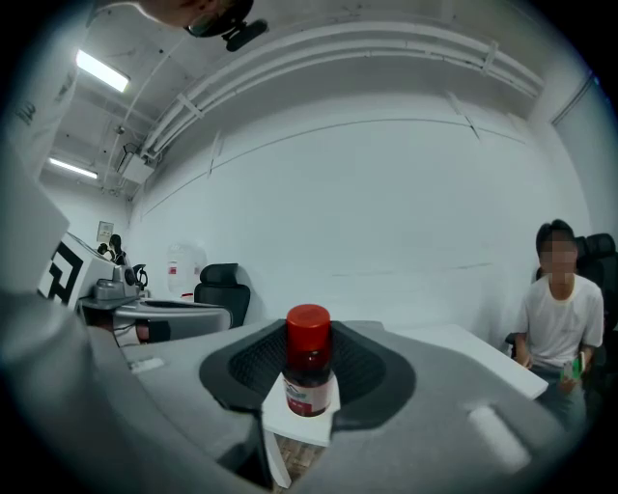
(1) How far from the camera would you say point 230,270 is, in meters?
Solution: That's 0.901 meters.
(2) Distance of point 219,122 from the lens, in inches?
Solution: Around 56.9 inches.
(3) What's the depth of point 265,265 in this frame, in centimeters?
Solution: 93.2 centimeters from the camera.
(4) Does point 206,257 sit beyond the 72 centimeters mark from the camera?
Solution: yes
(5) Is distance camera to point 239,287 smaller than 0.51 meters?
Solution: no
